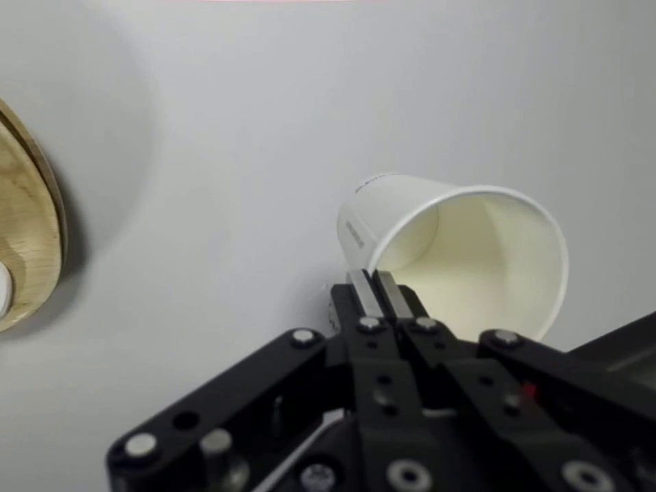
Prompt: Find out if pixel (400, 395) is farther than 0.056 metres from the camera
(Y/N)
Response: Y

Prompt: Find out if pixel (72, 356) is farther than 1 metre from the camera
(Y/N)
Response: N

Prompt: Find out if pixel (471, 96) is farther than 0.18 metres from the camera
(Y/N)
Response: Y

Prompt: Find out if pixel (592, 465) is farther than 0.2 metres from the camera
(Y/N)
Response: N

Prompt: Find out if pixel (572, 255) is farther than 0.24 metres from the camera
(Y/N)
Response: Y

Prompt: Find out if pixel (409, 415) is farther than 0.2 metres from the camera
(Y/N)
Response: N

